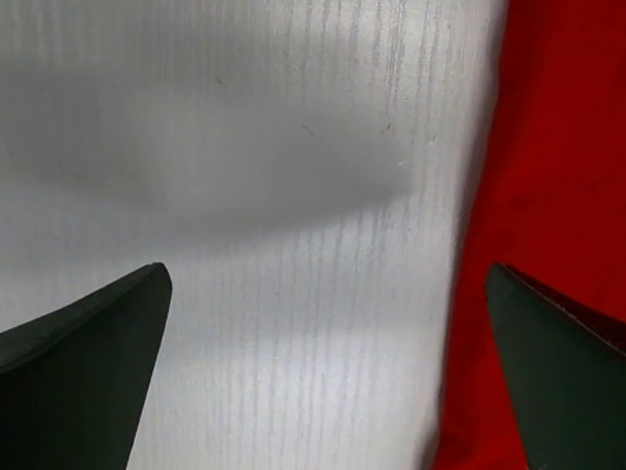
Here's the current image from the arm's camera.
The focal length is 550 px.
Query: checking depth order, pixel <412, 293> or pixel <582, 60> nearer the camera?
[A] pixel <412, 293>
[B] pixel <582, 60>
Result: B
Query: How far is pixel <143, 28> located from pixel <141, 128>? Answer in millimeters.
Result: 27 mm
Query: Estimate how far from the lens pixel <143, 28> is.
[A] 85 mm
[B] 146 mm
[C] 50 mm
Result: B
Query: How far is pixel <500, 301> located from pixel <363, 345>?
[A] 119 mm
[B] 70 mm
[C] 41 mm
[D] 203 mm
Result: B
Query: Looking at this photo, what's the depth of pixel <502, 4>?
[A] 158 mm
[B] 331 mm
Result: A
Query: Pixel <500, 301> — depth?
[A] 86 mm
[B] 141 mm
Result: B
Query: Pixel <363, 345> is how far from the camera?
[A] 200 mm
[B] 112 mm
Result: A
